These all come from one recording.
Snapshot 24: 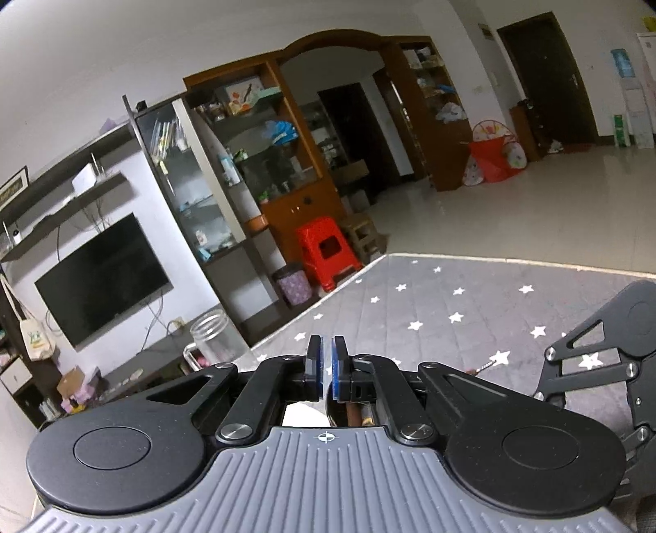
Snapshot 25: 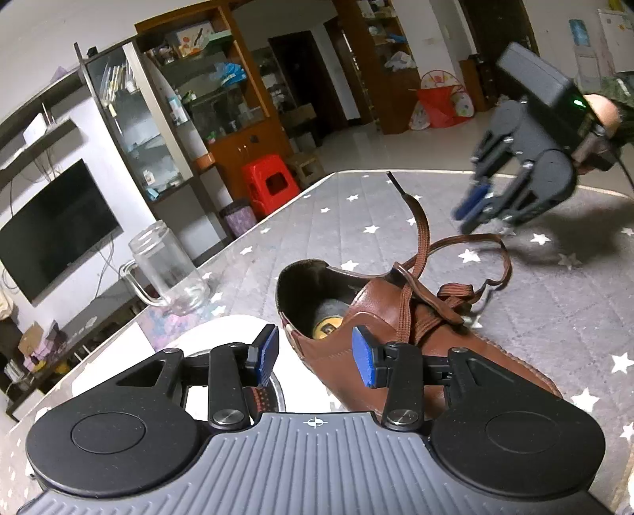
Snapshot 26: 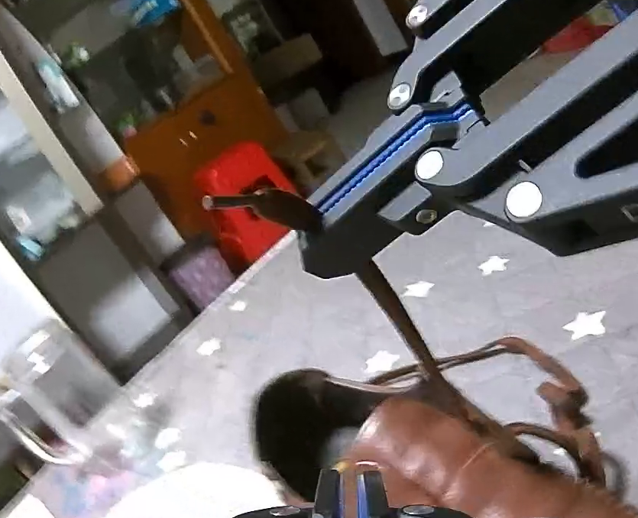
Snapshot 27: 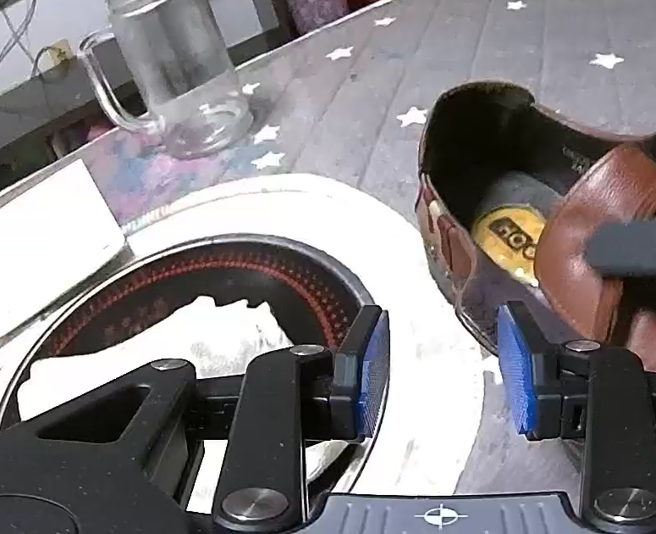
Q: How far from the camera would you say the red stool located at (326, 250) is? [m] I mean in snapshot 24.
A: 2.32
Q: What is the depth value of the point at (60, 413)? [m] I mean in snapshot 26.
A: 0.42
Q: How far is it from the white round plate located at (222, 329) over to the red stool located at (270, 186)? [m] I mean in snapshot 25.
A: 1.94
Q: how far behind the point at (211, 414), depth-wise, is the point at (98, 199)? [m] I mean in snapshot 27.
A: 0.34
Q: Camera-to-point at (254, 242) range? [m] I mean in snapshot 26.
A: 2.17
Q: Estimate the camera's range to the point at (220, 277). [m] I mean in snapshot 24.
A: 2.07
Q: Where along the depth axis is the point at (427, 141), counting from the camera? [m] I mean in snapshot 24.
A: 3.35
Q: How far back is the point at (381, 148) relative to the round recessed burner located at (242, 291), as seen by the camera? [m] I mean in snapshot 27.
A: 0.05
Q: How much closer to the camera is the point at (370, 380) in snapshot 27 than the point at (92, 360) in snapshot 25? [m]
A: 0.28
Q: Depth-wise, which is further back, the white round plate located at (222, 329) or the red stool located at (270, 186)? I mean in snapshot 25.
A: red stool
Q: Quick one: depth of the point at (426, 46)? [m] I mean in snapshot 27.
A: 0.47
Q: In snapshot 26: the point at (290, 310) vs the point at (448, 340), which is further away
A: point at (290, 310)
